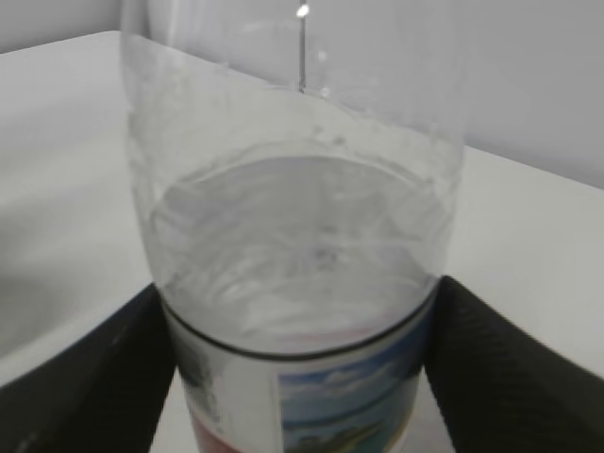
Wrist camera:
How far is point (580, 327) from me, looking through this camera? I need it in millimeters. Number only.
254
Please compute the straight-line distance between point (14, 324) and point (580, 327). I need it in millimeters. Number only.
316
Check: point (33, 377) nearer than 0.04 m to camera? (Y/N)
N.
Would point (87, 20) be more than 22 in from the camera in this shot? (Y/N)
Y.
